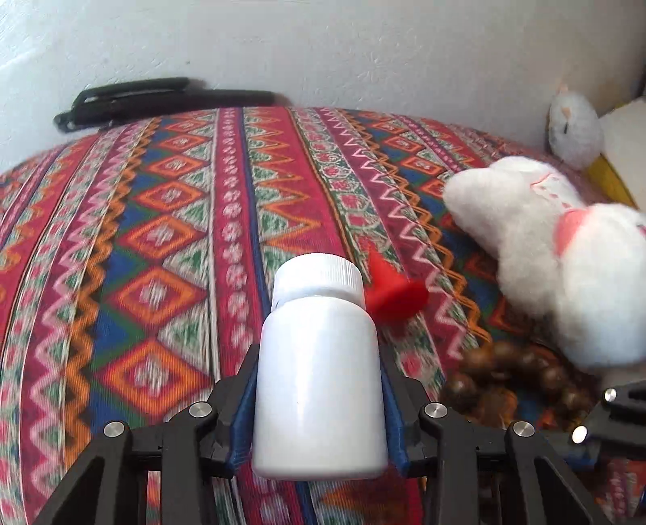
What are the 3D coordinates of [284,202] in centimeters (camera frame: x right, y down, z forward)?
(-2.7, -4.8, 17.4)

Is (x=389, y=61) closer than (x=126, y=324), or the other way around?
(x=126, y=324)

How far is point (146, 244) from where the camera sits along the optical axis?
131mm

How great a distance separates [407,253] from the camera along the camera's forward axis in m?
0.162

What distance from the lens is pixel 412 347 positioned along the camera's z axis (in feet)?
0.393

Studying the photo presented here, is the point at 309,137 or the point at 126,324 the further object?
the point at 309,137

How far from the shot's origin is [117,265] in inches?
4.64

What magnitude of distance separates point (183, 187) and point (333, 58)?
14.25 inches

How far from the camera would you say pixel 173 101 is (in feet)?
0.956

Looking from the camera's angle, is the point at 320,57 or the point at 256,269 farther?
the point at 320,57

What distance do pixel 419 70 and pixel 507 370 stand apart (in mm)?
530

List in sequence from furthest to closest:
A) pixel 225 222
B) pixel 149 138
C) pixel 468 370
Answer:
pixel 149 138 > pixel 225 222 > pixel 468 370

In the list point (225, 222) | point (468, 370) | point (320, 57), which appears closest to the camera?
point (468, 370)

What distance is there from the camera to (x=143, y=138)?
231mm

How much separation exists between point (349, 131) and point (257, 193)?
0.186 m

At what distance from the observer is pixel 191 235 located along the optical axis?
142 mm

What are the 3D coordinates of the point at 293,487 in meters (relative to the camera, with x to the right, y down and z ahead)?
(-0.012, 0.088, 0.074)

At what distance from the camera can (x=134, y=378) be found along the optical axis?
0.275 ft

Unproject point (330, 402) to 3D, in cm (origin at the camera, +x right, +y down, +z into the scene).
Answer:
(0.3, 4.3, 7.4)

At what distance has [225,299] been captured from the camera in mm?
120

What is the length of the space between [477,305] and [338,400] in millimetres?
121

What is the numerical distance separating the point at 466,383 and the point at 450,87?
581 mm
